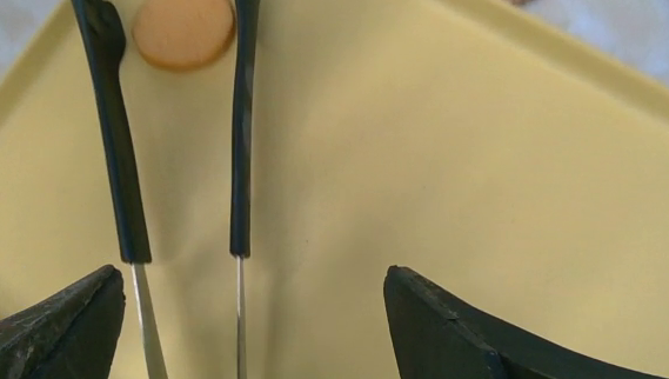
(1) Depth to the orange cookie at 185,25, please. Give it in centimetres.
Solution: Close to 21.0 centimetres.
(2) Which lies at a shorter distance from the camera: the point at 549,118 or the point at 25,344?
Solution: The point at 25,344 is the nearer one.
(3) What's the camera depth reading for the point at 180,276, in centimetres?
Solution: Close to 19.7 centimetres.
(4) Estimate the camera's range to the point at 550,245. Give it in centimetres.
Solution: 20.6 centimetres.
